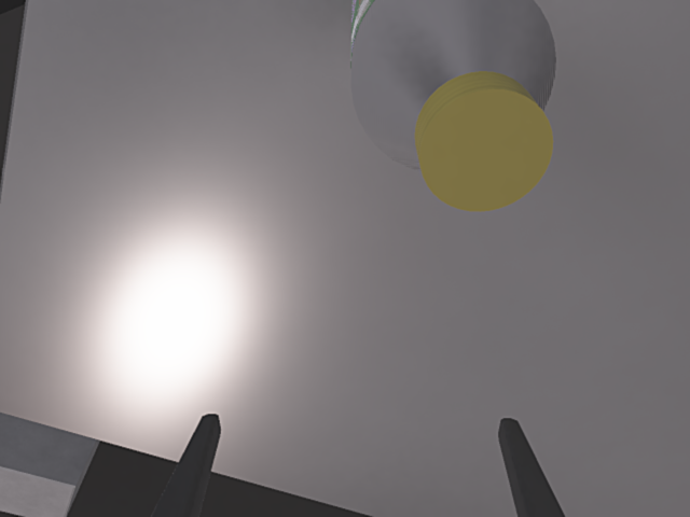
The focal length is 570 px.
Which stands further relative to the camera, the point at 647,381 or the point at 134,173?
the point at 647,381

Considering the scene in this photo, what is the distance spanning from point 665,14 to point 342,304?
24.0 cm

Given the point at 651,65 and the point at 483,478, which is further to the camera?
the point at 483,478

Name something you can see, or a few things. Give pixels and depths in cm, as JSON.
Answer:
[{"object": "bottle", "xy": [471, 113], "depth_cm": 12.5}]

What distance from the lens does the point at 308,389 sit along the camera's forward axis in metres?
0.427

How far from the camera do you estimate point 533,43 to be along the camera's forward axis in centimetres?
15.3

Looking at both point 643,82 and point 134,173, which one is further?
point 134,173

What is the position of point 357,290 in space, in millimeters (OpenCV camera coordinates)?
(8, 21, 373)

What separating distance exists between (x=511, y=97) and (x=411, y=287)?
0.835ft

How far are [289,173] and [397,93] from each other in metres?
0.180

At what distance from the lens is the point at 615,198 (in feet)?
1.093

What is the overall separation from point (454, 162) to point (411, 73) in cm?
3.2

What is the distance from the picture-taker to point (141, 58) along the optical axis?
291 mm

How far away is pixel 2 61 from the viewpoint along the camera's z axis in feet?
3.849

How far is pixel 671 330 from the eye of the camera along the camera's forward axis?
38.9cm

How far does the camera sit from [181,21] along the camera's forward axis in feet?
0.921

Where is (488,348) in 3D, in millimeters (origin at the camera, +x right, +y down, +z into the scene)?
(101, 63, 401)

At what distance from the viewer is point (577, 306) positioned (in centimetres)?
37.9
